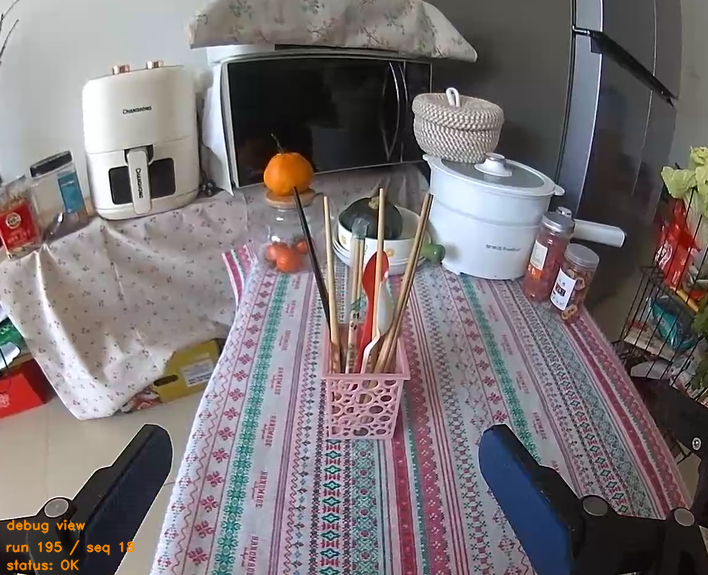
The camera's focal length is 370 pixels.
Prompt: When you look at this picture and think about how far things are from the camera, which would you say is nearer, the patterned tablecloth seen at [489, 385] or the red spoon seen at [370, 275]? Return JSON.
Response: {"result": "red spoon"}

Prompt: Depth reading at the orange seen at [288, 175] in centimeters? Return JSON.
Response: {"result_cm": 57.5}

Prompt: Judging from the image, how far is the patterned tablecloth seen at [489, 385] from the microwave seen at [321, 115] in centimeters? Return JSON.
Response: {"result_cm": 57.6}

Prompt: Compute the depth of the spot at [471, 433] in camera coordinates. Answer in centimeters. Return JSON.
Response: {"result_cm": 37.6}

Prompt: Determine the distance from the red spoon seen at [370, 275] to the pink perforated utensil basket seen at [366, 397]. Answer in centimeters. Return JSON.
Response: {"result_cm": 11.9}

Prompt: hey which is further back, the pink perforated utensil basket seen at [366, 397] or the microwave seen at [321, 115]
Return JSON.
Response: {"result": "microwave"}

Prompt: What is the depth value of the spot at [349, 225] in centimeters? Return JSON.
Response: {"result_cm": 61.8}

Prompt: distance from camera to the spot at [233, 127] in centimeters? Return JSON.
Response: {"result_cm": 59.6}

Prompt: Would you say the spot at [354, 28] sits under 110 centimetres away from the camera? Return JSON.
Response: {"result": true}

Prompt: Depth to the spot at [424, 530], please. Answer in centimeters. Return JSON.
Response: {"result_cm": 28.1}

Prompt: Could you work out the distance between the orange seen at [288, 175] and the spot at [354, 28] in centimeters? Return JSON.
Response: {"result_cm": 34.2}

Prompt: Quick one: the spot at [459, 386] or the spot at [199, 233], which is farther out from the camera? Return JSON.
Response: {"result": "spot at [199, 233]"}

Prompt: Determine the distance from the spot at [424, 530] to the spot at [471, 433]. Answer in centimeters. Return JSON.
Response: {"result_cm": 13.0}

